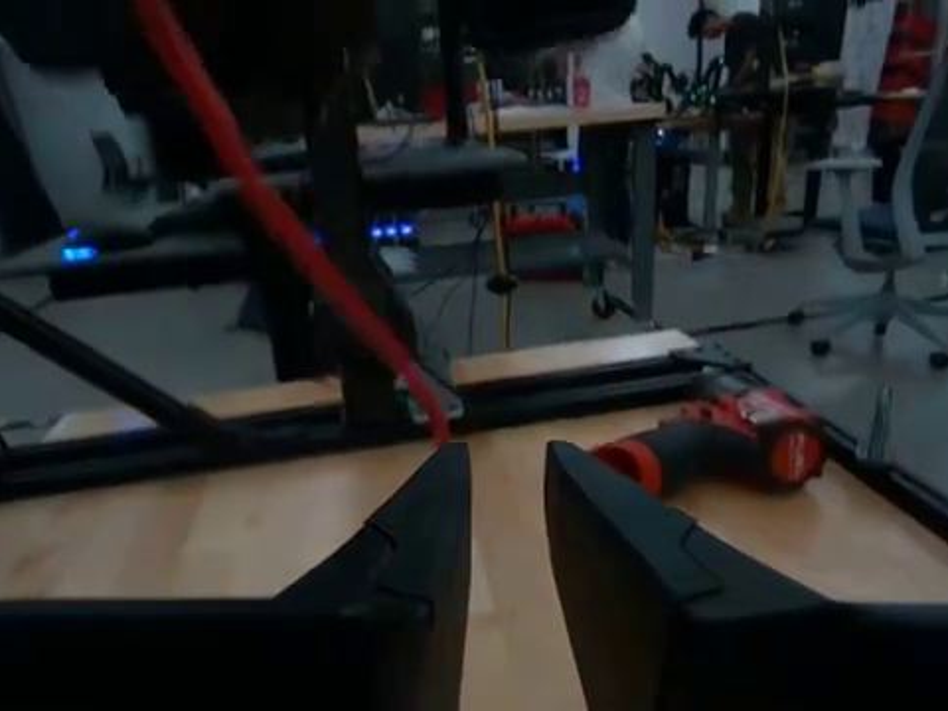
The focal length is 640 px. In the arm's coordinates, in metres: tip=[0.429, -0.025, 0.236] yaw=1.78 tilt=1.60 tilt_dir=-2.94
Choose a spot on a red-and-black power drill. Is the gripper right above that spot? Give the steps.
Red-and-black power drill: pixel (741, 435)
Where the gripper would land: below the picture
Offset right in the picture ~ 0.195 m
Offset up in the picture ~ 0.333 m
Picture right, in the arm's axes = (cos(yaw), sin(yaw)) = (cos(1.78), sin(1.78)) = (-0.208, 0.978)
Picture up, in the arm's axes = (-sin(yaw), cos(yaw)) = (-0.978, -0.208)
Move = offset right * picture right + offset up * picture up = 0.195 * (-0.208, 0.978) + 0.333 * (-0.978, -0.208) = (-0.366, 0.121) m
New position = tip + move = (0.429, -0.025) + (-0.366, 0.121) = (0.063, 0.096) m
Length of the move = sqrt((-0.366)**2 + 0.121**2) = 0.385 m
Lined up (within 0.02 m)? 0.385 >= 0.02, so no
